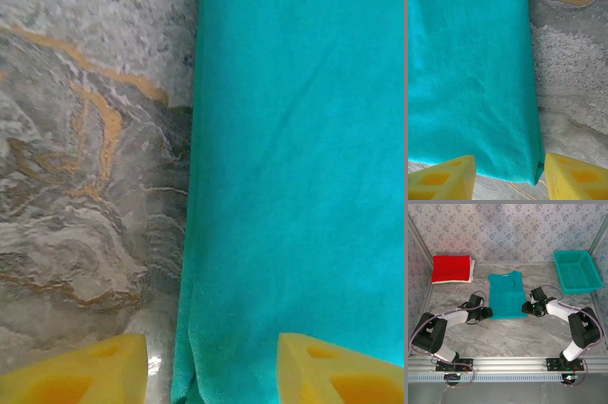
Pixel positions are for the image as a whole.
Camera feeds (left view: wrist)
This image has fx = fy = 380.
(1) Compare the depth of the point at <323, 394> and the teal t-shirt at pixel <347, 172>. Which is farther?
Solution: The teal t-shirt at pixel <347, 172>
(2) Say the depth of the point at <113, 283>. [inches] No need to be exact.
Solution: Around 4in
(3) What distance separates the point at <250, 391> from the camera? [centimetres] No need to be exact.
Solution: Around 11cm
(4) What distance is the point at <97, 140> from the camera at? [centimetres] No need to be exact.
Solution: Around 9cm
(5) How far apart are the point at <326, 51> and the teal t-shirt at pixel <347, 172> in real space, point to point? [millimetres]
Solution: Around 34mm
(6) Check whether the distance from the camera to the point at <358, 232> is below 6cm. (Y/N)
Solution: N
